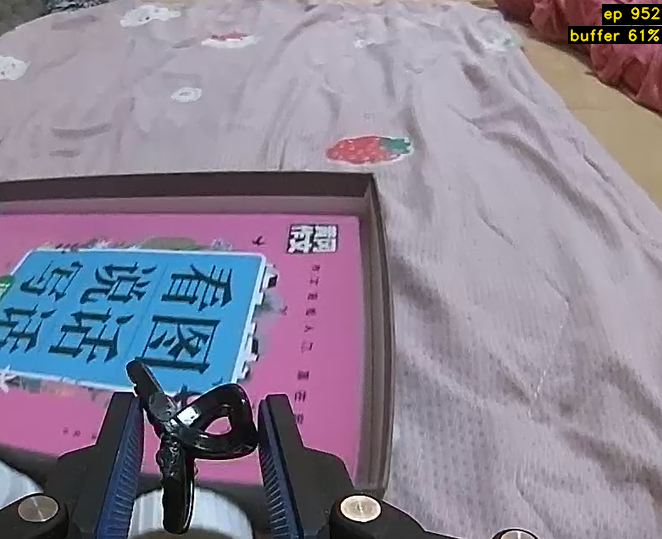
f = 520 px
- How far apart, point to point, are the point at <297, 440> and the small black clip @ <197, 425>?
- 23 mm
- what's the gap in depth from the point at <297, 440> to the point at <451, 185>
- 291 mm
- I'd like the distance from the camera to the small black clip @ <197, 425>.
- 108 mm
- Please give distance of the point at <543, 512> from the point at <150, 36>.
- 805 mm
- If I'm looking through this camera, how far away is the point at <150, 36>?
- 734 mm
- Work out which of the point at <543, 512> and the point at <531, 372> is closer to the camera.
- The point at <543, 512>
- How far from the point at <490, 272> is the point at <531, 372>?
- 76 mm
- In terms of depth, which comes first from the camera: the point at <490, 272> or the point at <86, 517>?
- The point at <86, 517>
